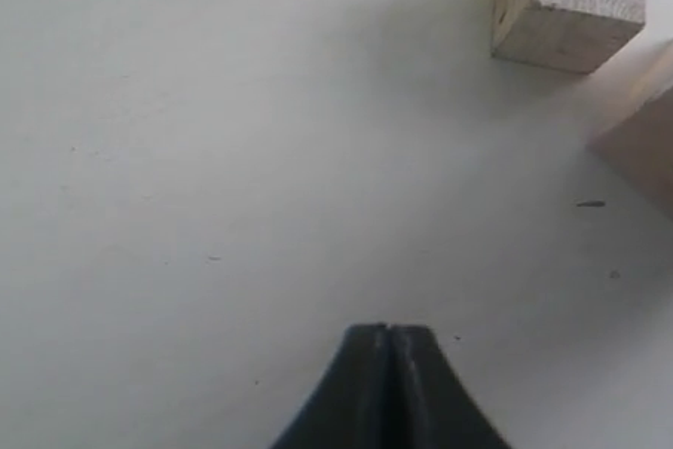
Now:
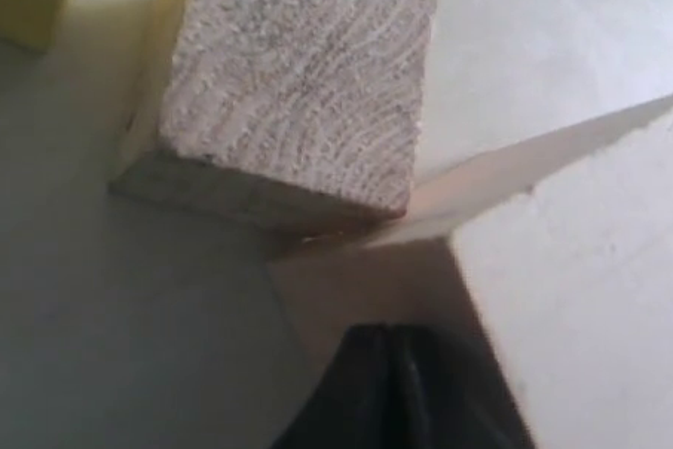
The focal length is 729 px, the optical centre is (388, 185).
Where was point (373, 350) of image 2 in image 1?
on the gripper
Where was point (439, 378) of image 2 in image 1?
on the gripper
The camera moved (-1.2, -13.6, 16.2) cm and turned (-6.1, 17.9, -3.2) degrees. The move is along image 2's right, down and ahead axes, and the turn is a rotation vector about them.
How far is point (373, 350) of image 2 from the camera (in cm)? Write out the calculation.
Same point in image 1: it moves with the camera, so can't triangulate
Estimated depth ≈ 10.5 cm
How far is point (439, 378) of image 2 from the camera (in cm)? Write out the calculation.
Same point in image 1: it moves with the camera, so can't triangulate
Estimated depth ≈ 9.7 cm
